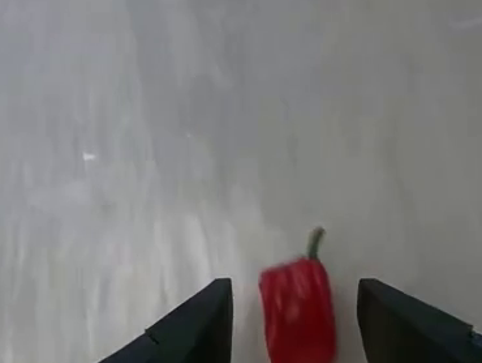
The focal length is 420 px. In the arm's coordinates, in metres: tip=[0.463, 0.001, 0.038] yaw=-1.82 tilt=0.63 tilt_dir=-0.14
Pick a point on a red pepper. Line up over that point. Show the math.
Red pepper: at (300, 328)
Going straight down, the gripper lands at: (300, 306)
Gap right in the image ≈ 0.000 m
Gap up in the image ≈ -0.006 m
Image right, in the arm's axes = (cos(yaw), sin(yaw)) = (cos(-1.82), sin(-1.82)) = (-0.247, -0.969)
Image up, in the arm's axes = (-sin(yaw), cos(yaw)) = (0.969, -0.247)
Move = gap right · image right + gap up · image up = 0.000 · (-0.247, -0.969) + (-0.006) · (0.969, -0.247) = (-0.006, 0.001) m
Target = tip + move = (0.463, 0.001) + (-0.006, 0.001) = (0.457, 0.002) m
Length of the move = √((-0.006)² + 0.001²) = 0.006 m
Lined up already (within 0.02 m)? 0.006 < 0.02, so yes
